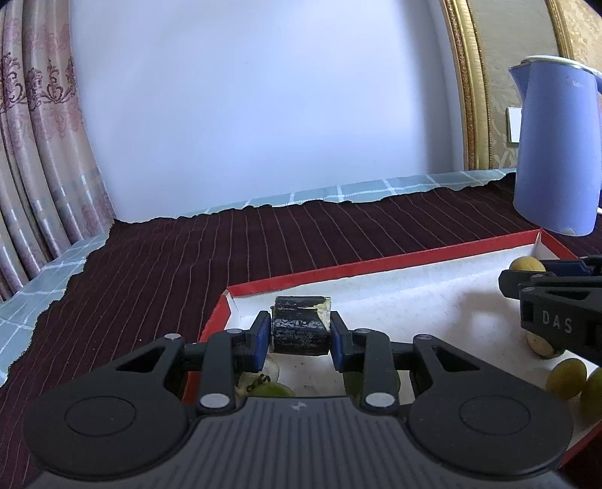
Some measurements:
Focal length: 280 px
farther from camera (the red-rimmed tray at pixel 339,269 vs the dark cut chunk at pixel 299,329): The red-rimmed tray.
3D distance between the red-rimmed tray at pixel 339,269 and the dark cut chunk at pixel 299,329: 105 millimeters.
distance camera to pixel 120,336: 250 millimeters.
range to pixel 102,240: 561 millimeters.
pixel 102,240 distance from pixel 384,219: 621 millimeters.
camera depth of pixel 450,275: 227 millimeters.
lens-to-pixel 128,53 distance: 638 millimeters.
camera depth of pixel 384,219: 369 millimeters.
